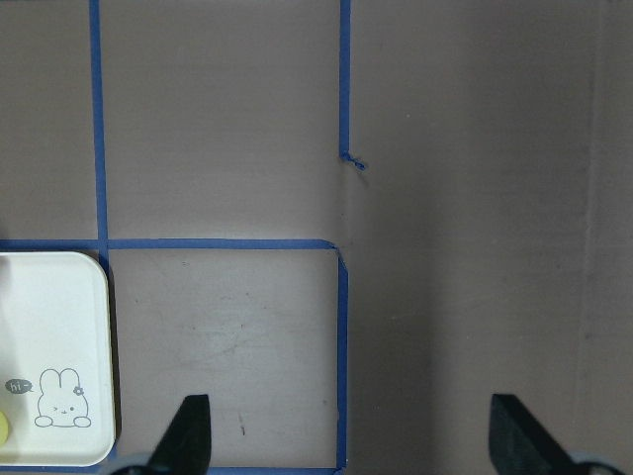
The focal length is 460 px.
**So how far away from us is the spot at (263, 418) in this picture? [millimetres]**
472

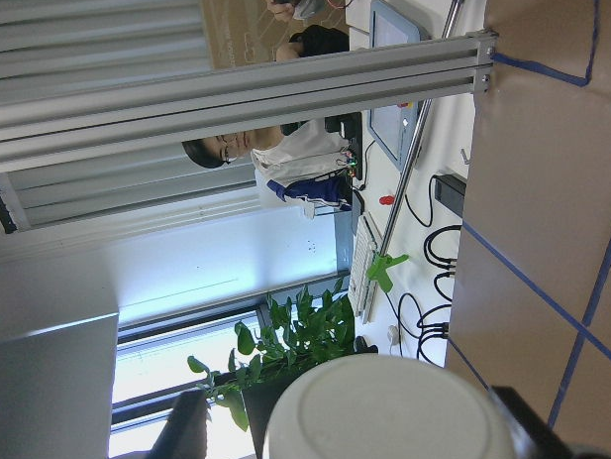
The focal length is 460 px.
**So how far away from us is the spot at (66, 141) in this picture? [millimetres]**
436

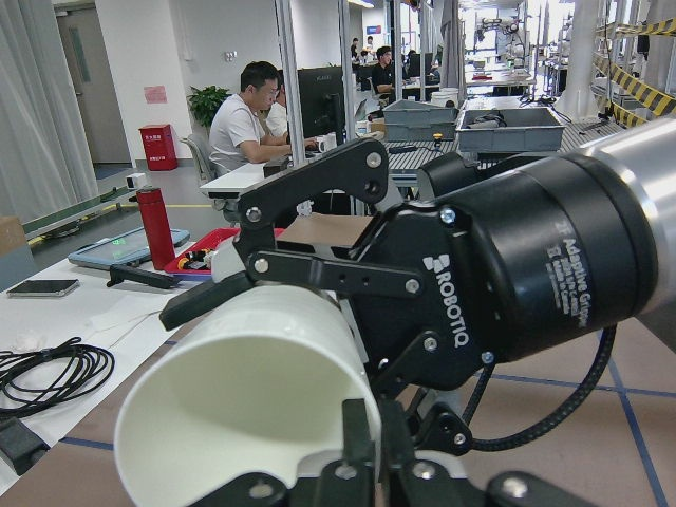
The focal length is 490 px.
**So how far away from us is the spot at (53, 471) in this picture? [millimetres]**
594

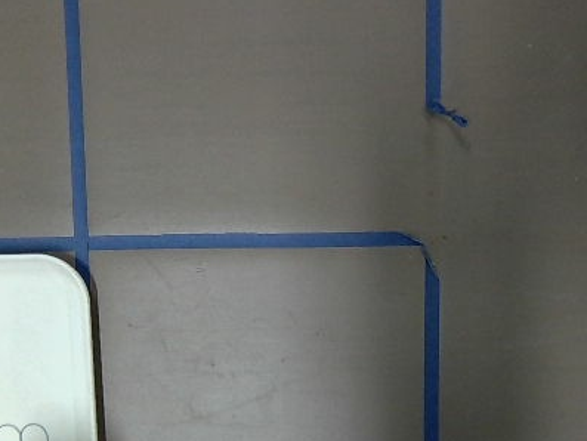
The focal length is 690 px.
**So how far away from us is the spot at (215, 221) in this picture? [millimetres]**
466

